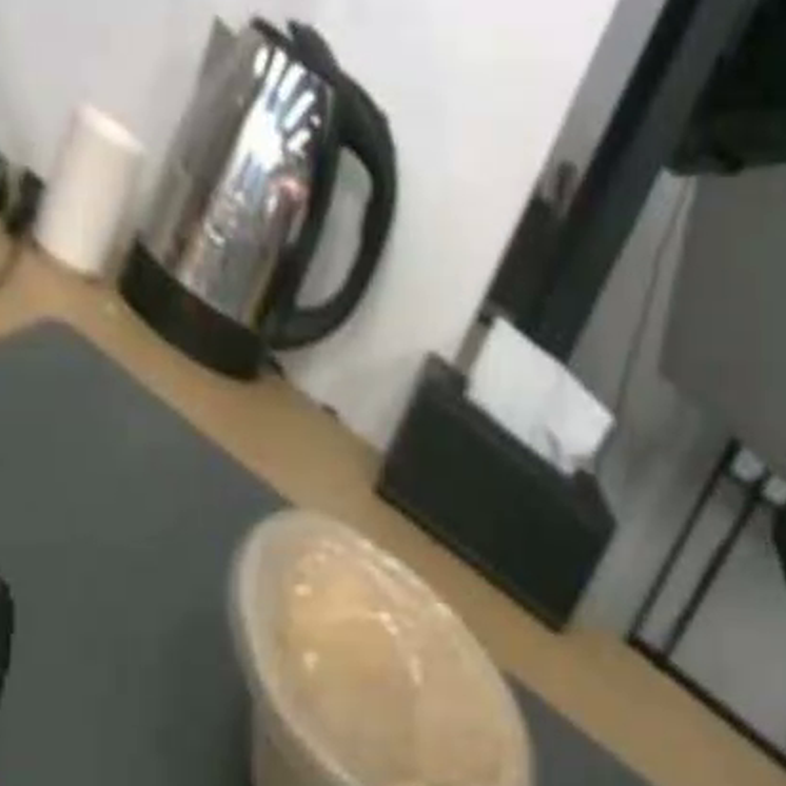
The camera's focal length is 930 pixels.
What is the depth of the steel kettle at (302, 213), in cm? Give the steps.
Real size ≈ 20.0 cm
Edge pixels: (167, 161), (383, 245)
Apparent size = √((383 − 167)² + (245 − 161)²) = 232 px
Depth = focal length × real size / apparent size = 930 × 20.0 / 232 = 80.2 cm
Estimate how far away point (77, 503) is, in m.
0.513
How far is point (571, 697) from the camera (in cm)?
73.2
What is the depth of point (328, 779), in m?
0.328
